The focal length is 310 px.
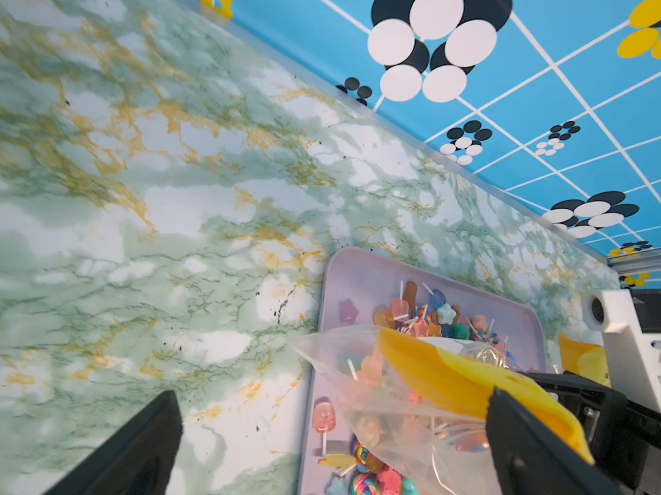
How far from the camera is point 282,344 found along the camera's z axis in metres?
0.293

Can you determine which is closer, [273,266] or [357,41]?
[273,266]

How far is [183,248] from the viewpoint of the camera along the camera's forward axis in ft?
0.871

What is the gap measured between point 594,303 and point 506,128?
0.959 ft

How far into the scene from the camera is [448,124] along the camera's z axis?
473 millimetres

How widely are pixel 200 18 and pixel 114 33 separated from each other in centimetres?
8.9

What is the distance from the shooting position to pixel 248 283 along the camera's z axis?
28.9 cm

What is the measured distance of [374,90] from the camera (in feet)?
1.411

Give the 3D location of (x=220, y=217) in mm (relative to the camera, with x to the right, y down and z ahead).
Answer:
(-101, -27, 288)

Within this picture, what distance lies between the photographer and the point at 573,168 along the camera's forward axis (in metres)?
0.526

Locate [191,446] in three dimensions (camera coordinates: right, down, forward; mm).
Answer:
(-103, 138, 240)

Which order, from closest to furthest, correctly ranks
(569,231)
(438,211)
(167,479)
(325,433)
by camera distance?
(167,479) → (325,433) → (438,211) → (569,231)

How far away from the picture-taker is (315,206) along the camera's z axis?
0.346 m

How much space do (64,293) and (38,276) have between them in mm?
19

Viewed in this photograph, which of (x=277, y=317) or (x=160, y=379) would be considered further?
(x=277, y=317)

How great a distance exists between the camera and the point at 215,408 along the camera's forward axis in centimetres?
25.3

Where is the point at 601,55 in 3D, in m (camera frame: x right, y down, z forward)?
(0.312, -0.207, 0.354)

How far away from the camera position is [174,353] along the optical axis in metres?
0.246

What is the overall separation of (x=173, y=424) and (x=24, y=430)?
0.176m

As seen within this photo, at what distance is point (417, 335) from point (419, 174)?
21.7cm

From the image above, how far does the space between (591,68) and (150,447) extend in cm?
52.1

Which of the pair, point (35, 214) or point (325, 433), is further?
point (325, 433)

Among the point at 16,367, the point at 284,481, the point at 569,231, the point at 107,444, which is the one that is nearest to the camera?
the point at 107,444
